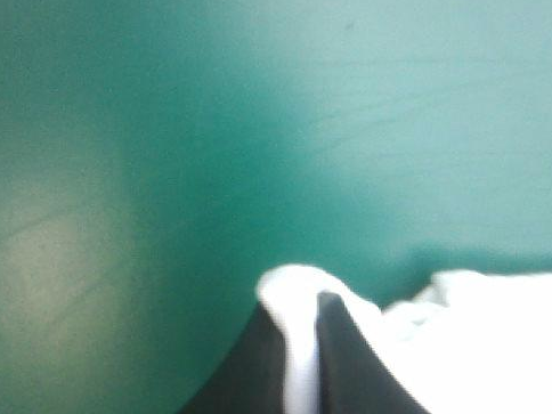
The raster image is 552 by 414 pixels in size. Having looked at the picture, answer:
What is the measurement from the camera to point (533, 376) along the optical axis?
0.604ft

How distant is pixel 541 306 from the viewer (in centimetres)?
18.6

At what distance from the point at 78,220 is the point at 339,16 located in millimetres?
107

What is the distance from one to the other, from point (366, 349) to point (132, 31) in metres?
0.128

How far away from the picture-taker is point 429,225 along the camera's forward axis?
192mm

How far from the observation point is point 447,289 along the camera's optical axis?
0.187 meters

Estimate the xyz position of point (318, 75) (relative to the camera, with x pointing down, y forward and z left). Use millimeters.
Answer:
(-42, 179, -14)

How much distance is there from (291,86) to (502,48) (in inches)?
2.72

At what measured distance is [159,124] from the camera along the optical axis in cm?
18.2

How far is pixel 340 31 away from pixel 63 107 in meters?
0.091

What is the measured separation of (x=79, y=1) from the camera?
17.3cm

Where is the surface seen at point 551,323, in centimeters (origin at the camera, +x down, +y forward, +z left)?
(3.8, 18.5, -9.1)

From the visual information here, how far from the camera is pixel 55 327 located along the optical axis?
0.645 ft

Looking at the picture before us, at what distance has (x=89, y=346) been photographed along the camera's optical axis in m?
0.199

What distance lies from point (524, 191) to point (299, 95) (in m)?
0.083

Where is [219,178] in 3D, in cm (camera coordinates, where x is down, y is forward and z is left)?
(-0.9, 18.7, 1.9)

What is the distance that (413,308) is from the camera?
7.47 inches

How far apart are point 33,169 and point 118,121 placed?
0.102 ft
